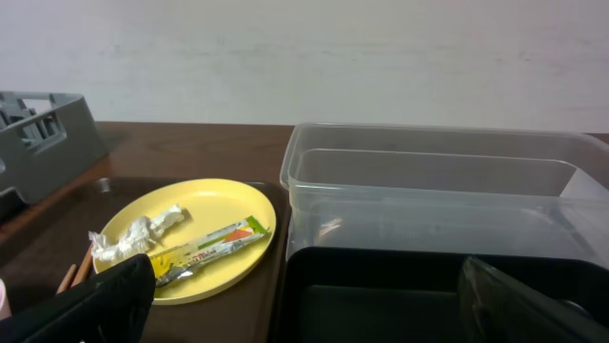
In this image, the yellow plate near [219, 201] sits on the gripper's left.
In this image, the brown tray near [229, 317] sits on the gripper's left.
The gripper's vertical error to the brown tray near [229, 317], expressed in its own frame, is 15 centimeters down.
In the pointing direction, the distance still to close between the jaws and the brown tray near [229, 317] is 12 centimeters.
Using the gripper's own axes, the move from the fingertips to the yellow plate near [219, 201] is 11 centimeters left, 13 centimeters down and 27 centimeters forward.
